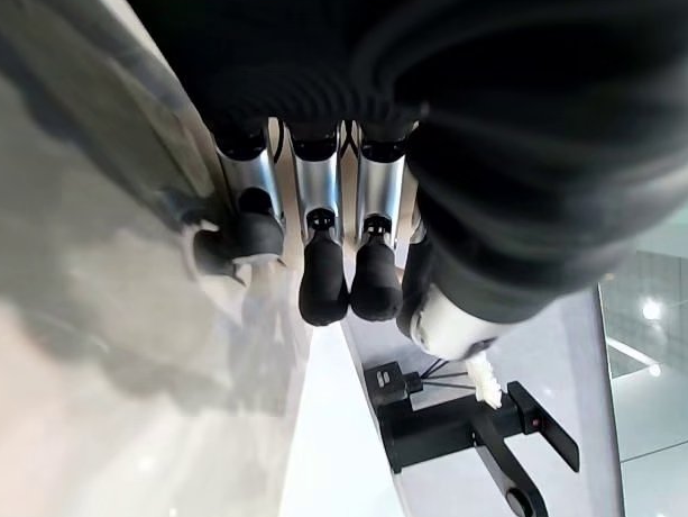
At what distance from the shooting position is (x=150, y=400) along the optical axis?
8.2 cm

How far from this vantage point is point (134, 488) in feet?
0.25

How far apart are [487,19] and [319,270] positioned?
0.09 metres

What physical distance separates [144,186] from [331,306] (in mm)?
63

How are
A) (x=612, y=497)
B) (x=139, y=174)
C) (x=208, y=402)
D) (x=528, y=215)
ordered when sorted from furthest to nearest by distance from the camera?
(x=612, y=497) → (x=208, y=402) → (x=139, y=174) → (x=528, y=215)

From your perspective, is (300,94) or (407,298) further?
(407,298)

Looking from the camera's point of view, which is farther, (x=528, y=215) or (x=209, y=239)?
(x=209, y=239)

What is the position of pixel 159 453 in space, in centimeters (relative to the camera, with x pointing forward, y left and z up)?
(8.5, 4.4, -4.7)

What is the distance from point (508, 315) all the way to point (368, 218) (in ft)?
0.22

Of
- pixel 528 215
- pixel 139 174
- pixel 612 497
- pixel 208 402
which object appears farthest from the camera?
pixel 612 497

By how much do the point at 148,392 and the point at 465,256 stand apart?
0.08m

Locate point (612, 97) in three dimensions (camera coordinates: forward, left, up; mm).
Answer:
(41, -31, 19)

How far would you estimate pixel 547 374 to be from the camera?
477 mm

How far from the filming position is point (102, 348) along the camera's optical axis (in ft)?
0.20

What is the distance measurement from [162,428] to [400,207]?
0.11m

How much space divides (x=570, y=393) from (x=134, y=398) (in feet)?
1.89

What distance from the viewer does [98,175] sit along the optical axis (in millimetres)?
72

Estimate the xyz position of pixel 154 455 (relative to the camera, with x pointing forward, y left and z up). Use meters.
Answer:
(0.083, 0.044, -0.046)

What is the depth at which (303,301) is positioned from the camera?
120mm

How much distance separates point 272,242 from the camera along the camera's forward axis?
11.7 cm

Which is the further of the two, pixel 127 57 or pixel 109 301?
pixel 127 57

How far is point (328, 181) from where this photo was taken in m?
0.12

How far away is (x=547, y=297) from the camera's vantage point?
2.72 inches
